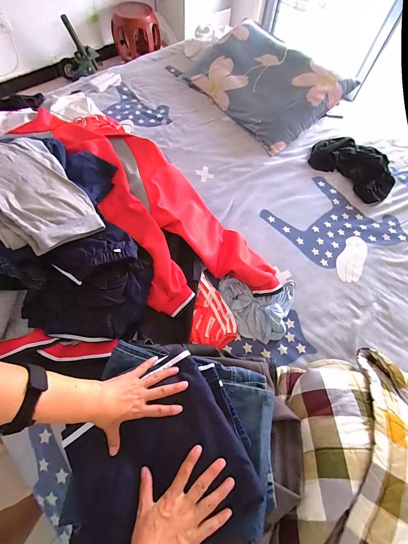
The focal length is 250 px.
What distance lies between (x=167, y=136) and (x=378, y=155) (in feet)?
2.618

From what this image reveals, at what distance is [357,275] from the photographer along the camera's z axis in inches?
29.99

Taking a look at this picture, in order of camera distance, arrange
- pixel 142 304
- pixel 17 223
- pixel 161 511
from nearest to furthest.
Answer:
pixel 161 511 → pixel 17 223 → pixel 142 304

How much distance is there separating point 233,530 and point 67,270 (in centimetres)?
56.7

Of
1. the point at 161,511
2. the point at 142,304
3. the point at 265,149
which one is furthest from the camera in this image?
the point at 265,149

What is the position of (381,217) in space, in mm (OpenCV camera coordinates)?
(630, -195, 878)

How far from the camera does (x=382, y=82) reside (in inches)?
66.72

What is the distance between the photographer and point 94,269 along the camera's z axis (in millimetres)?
574

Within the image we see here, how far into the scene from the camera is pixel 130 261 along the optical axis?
61.3 centimetres

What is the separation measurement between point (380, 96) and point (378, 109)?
80 millimetres

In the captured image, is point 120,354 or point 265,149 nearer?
point 120,354

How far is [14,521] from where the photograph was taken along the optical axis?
604 millimetres

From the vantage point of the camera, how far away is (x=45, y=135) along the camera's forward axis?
0.720 m

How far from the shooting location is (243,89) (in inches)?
40.46

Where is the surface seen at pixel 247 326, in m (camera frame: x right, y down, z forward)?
(0.119, 0.150, 0.677)

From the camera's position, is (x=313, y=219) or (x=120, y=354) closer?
(x=120, y=354)

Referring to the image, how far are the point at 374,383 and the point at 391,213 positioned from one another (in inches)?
25.83

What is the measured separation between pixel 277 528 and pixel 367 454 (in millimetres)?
205

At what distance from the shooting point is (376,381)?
51.5 cm

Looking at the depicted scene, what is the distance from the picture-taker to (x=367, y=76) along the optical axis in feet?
5.565

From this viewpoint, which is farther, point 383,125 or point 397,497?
point 383,125

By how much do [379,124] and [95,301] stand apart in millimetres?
2338

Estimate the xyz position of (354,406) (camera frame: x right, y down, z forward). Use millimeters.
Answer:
(296, 265, 487)
